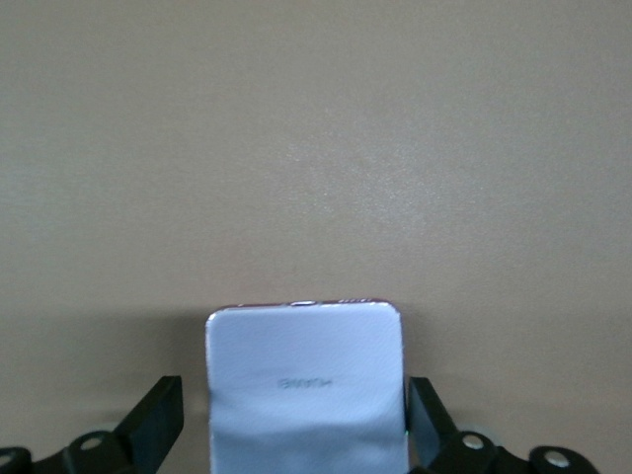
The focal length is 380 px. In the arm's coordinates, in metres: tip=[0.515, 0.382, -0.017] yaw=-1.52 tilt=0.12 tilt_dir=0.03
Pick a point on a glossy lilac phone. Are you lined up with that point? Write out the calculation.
Glossy lilac phone: at (307, 386)
Where the gripper would land: (295, 386)
Error right in the picture: about 0.006 m
Error up in the picture: about 0.009 m
Picture right, in the arm's axes = (cos(yaw), sin(yaw)) = (cos(-1.52), sin(-1.52)) = (0.051, -0.999)
Picture up, in the arm's axes = (-sin(yaw), cos(yaw)) = (0.999, 0.051)
Move = error right * picture right + error up * picture up = 0.006 * (0.051, -0.999) + 0.009 * (0.999, 0.051) = (0.009, -0.006) m
Goal = tip + move = (0.515, 0.382) + (0.009, -0.006) = (0.524, 0.376) m
Distance to move = sqrt(0.009^2 + (-0.006)^2) = 0.011 m
Lined up (within 0.02 m)? 0.011 < 0.02, so yes
